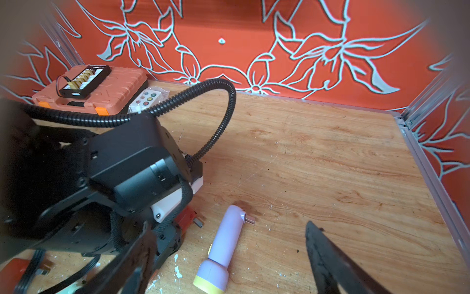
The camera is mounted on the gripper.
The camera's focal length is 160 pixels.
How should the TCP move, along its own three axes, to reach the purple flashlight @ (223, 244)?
left 11 mm; down 161 mm; forward 103 mm
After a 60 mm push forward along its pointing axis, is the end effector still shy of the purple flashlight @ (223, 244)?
yep
